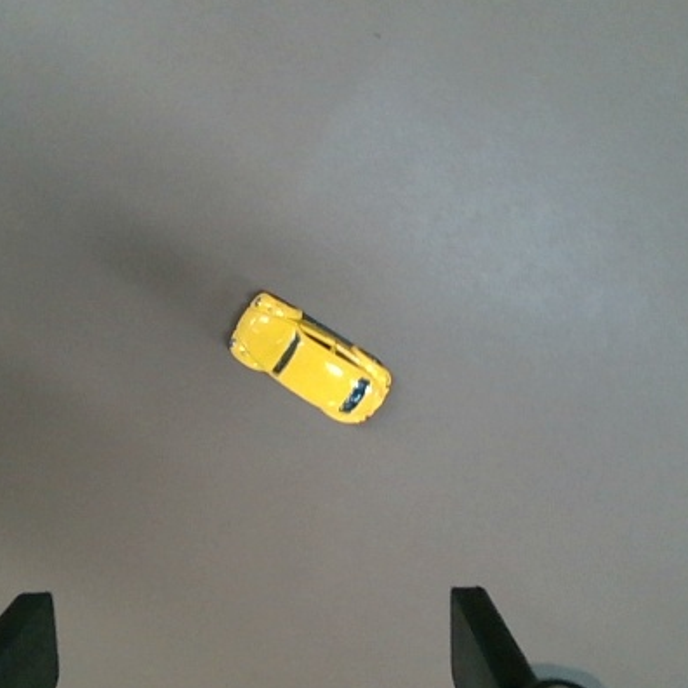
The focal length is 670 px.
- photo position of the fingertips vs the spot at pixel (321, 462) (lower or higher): lower
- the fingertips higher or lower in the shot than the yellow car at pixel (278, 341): lower
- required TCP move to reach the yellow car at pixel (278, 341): right by 1 millimeter, up by 39 millimeters, forward by 242 millimeters
